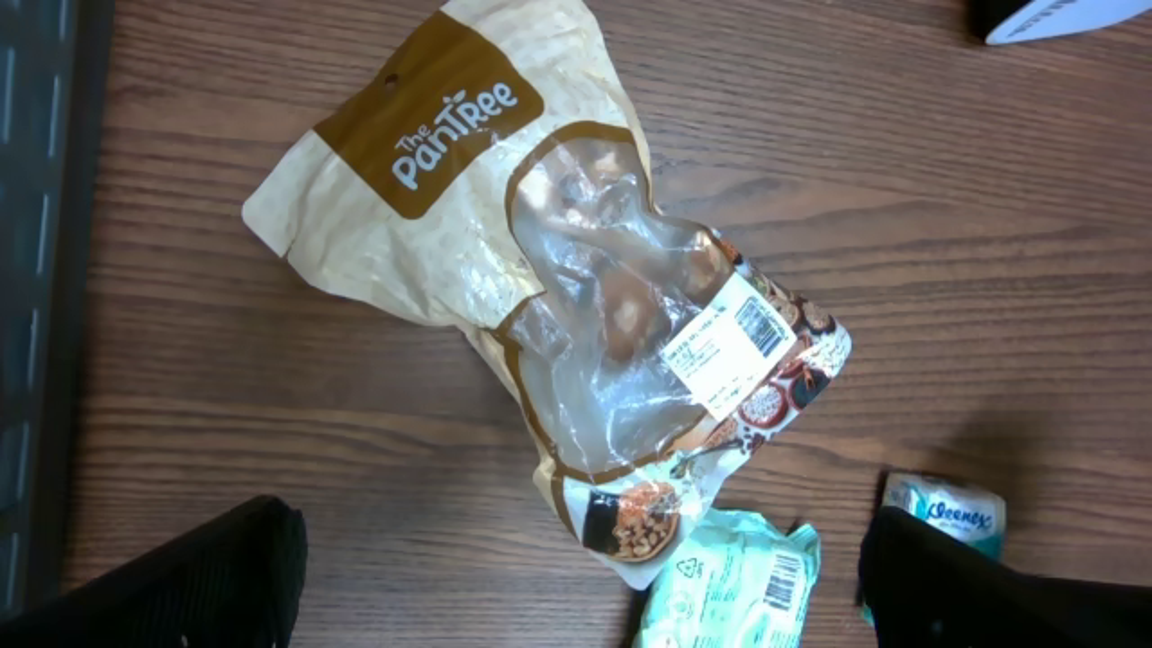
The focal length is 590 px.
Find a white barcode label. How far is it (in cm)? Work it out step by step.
Location: (728, 342)
Edge pixels: (689, 390), (770, 303)
Size in pixels = sqrt((770 - 689)^2 + (390 - 303)^2) = 119 px
Real size ≈ 4.8 cm
Distance from the camera = focal length * real size / size in pixels = 590 * 4.8 / 119 = 23.8 cm
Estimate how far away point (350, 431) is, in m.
0.245
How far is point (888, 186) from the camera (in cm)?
28.0
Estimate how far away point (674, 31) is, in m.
0.257
